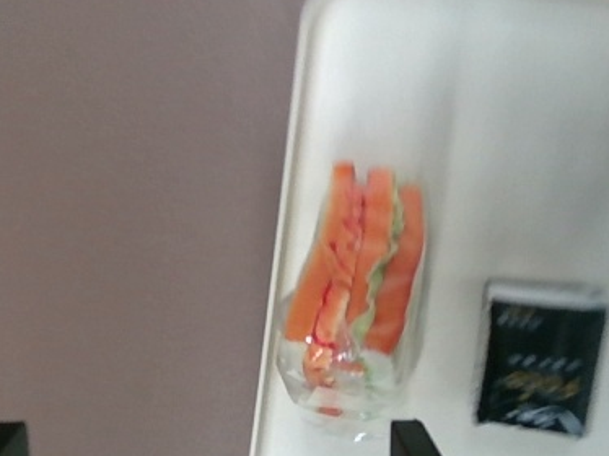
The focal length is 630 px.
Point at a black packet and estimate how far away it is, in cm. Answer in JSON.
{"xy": [546, 326], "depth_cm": 29.5}
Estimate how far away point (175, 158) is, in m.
0.346
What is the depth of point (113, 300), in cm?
38.3
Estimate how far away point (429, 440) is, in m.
0.125
